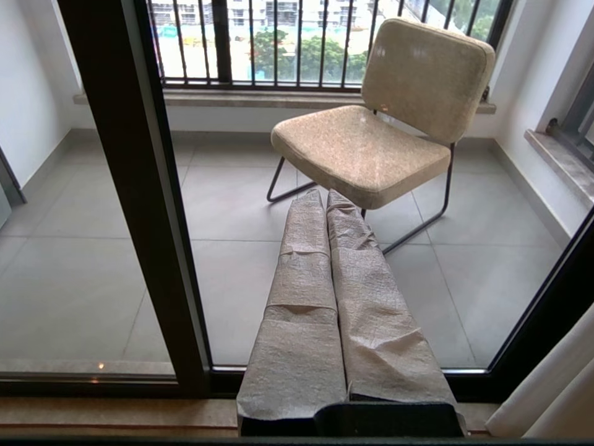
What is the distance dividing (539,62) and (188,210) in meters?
1.791

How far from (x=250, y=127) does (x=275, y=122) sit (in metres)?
0.147

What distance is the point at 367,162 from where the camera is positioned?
152.9cm

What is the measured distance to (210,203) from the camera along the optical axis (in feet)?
6.323

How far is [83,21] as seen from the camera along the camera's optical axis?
54.3 centimetres

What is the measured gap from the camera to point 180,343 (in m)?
1.029

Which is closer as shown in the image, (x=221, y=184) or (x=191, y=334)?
(x=191, y=334)

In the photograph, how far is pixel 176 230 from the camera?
31.83 inches

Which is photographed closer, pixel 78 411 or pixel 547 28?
pixel 78 411

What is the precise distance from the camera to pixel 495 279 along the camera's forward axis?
1.594m

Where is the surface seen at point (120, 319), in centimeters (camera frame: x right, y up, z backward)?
(-64.0, -35.3, -143.8)

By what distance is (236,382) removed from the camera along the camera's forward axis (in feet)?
3.969

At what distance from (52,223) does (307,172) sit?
1.172 m

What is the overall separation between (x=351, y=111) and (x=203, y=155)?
33.33 inches

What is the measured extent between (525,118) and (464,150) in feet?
1.067

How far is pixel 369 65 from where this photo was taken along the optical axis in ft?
5.953

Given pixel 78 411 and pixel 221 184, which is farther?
pixel 221 184

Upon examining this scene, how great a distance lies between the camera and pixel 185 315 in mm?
954

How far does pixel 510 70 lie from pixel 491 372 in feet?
5.185

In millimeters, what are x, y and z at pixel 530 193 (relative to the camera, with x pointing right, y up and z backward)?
(1094, 134, -1894)

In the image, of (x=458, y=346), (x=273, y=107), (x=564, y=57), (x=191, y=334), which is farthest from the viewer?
(x=273, y=107)

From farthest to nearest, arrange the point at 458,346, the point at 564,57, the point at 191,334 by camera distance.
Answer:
the point at 564,57
the point at 458,346
the point at 191,334

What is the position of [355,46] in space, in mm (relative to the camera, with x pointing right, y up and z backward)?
(303, 905, -2101)
